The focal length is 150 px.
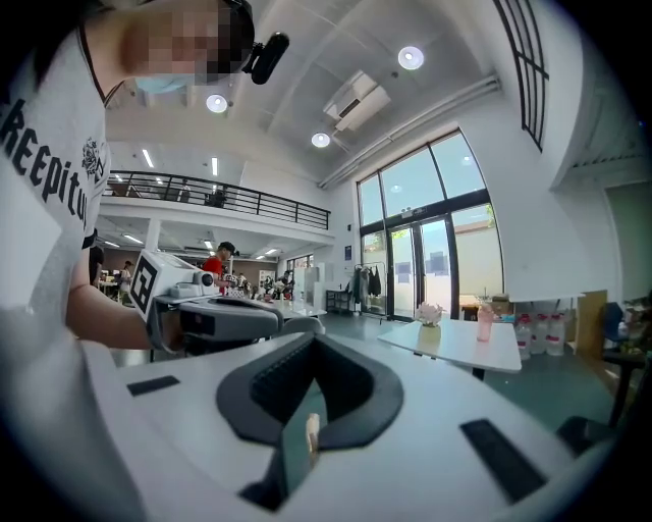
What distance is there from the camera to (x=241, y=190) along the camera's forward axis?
3852mm

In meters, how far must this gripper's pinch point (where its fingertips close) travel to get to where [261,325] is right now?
0.04

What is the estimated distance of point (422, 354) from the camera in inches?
21.34

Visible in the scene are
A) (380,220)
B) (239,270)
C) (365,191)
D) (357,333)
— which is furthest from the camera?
(239,270)

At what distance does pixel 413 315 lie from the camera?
3291mm

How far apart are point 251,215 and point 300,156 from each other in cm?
286.9

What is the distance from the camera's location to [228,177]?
4.74 m

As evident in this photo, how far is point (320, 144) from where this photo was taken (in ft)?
12.44

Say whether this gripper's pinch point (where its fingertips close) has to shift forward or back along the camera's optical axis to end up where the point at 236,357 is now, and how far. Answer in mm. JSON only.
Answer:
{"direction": "back", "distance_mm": 41}

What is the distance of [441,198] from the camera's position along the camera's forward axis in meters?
2.78

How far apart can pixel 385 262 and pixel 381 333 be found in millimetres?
1927

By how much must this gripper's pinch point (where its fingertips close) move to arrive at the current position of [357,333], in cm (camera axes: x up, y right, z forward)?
(-147.8, 80.4, 280.7)

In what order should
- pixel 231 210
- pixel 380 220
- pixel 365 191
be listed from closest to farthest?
pixel 231 210 < pixel 380 220 < pixel 365 191

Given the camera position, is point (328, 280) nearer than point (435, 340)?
No

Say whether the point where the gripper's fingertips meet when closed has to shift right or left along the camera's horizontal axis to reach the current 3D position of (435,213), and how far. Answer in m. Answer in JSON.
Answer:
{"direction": "right", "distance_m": 2.652}

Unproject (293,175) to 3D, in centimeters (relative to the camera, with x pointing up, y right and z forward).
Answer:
(293.3, -85.2, 496.2)

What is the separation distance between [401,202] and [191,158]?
6.84 meters

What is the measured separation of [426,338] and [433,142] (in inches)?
181.04

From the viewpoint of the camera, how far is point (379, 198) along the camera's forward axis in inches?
165.96

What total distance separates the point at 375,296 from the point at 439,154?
4040 mm

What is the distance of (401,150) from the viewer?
10.819ft

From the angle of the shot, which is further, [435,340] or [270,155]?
[270,155]

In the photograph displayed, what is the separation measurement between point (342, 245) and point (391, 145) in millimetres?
3331

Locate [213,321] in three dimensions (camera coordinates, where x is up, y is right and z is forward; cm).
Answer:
(-5.3, -8.9, 11.0)

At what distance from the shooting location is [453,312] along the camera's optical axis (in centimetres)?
247.0

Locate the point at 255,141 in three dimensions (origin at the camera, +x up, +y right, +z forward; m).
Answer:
(3.799, -2.021, 4.005)

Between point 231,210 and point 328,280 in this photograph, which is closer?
point 231,210
